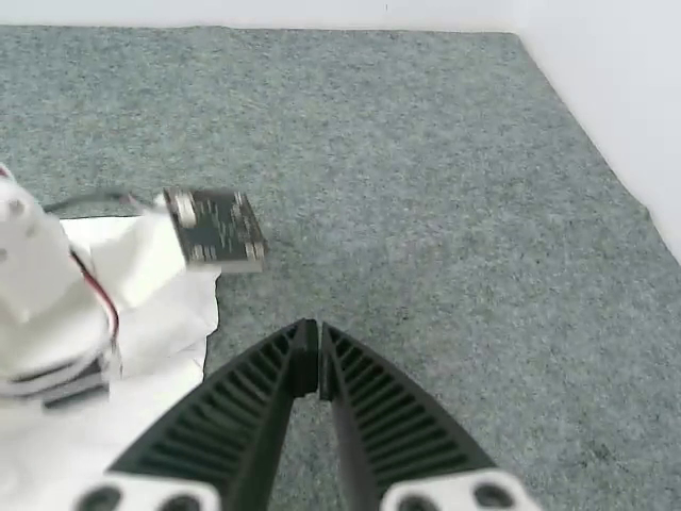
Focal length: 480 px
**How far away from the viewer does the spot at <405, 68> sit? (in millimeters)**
Estimated at 528 millimeters.

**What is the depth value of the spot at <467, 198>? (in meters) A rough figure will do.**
Its depth is about 0.45 meters.

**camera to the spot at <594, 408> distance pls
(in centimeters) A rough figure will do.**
That's 36 centimeters.

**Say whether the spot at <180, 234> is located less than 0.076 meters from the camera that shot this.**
No

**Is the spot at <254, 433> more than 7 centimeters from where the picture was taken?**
Yes

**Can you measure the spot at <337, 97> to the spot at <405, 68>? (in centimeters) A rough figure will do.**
The distance is about 10 centimeters.

